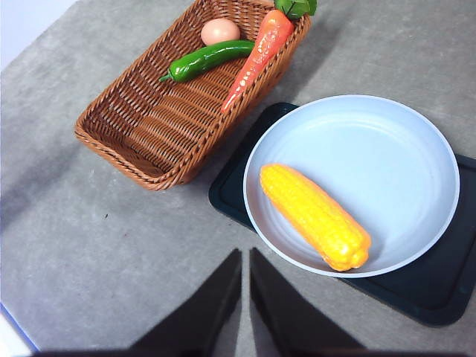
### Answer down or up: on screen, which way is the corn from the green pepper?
Down.

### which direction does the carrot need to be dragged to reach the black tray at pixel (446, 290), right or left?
Right.

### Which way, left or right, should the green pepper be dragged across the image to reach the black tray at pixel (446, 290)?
Right.

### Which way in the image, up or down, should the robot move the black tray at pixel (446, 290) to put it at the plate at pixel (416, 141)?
Up.

